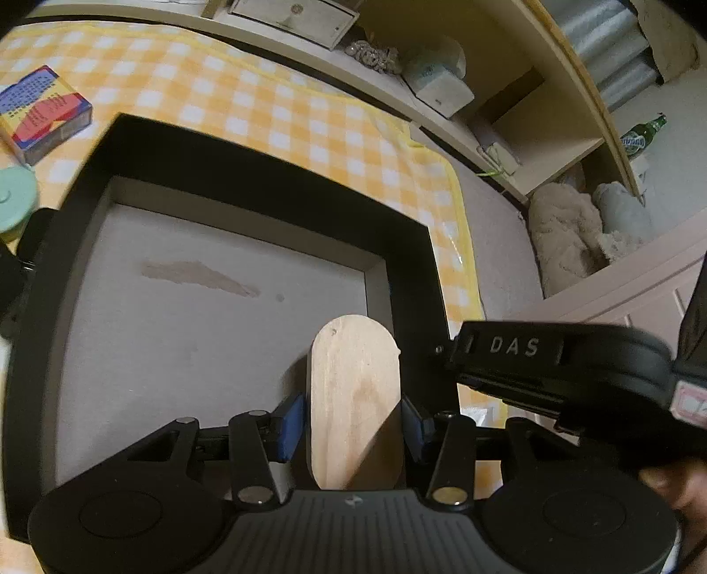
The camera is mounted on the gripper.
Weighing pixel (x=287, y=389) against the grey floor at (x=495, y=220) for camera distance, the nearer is pixel (x=287, y=389).
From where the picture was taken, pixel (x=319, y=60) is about 338 mm away.
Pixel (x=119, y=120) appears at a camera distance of 100 mm.
